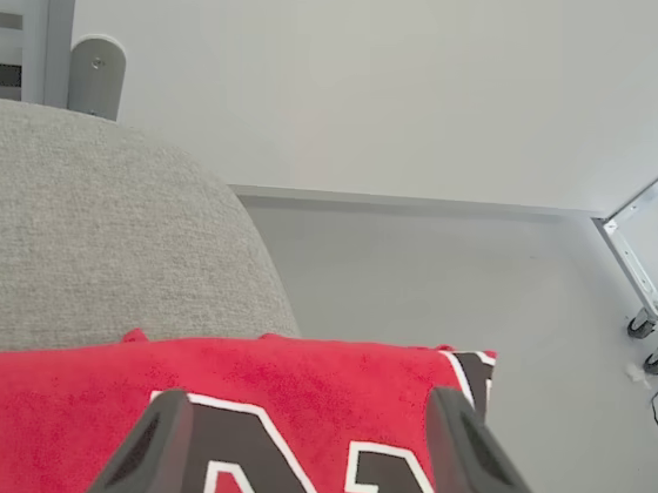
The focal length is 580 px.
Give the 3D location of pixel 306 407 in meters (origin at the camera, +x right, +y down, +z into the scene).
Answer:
(-0.008, 0.057, 0.200)

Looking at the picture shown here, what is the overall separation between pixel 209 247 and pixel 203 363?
11.3 centimetres

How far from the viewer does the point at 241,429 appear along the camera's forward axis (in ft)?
0.62

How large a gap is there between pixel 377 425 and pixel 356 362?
0.98 inches

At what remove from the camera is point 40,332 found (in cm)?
24.2

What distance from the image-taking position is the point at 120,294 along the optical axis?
275 mm

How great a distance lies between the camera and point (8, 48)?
1.356 feet

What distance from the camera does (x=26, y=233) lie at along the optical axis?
277 millimetres

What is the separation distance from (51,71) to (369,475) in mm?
420

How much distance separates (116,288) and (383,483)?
0.16 metres

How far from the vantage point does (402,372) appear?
21.6cm

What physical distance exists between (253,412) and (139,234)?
0.471 feet

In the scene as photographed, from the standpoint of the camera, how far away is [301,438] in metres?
0.19

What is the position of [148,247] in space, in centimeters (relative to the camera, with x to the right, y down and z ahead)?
(-9.5, 0.0, 29.9)

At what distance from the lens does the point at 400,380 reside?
8.41 inches

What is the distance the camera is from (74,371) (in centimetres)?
19.0

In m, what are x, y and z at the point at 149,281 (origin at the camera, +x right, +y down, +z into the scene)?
(-0.090, 0.017, 0.286)

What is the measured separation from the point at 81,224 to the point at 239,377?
0.474ft
